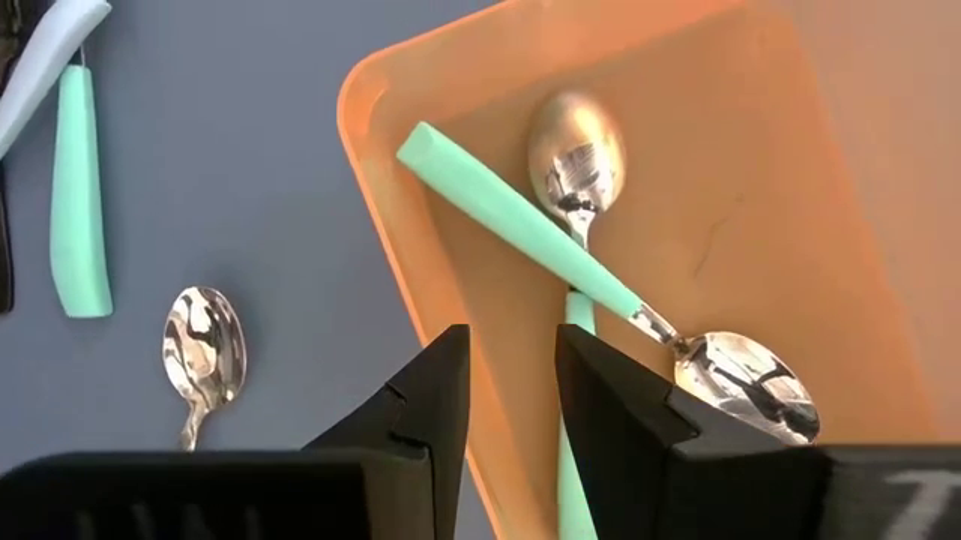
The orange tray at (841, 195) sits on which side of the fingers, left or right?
right
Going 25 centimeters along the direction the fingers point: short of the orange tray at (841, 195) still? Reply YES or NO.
NO
